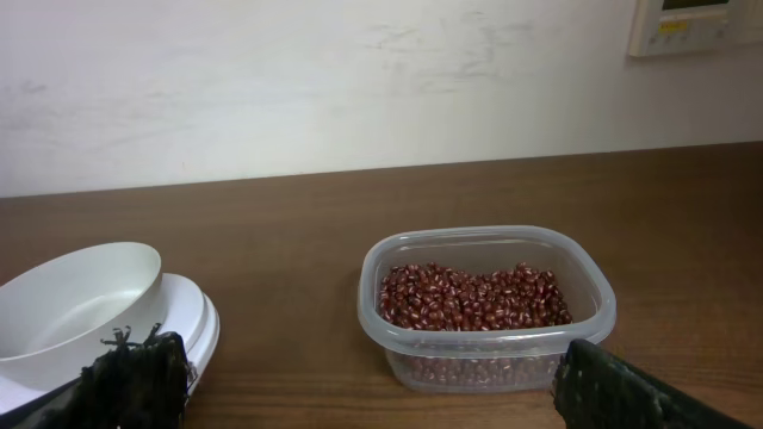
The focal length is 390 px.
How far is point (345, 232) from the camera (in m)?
0.47
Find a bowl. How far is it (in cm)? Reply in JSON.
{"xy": [494, 361], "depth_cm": 23.5}
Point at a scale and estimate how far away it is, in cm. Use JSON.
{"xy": [680, 25], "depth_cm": 49.7}
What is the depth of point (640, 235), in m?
0.41
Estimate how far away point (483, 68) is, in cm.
54.8
